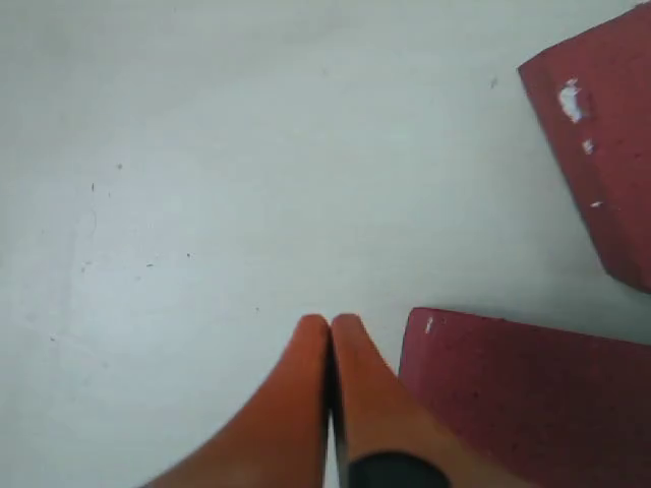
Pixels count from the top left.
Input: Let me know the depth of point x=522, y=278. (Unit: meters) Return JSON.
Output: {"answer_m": 0.263}
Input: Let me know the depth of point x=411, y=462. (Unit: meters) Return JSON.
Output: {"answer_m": 0.063}
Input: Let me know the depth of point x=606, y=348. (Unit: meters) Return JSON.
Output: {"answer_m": 0.209}
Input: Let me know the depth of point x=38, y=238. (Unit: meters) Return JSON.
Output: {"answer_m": 0.262}
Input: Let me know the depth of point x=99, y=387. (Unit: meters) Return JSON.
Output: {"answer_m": 0.252}
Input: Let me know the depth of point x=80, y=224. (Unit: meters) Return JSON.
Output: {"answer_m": 0.263}
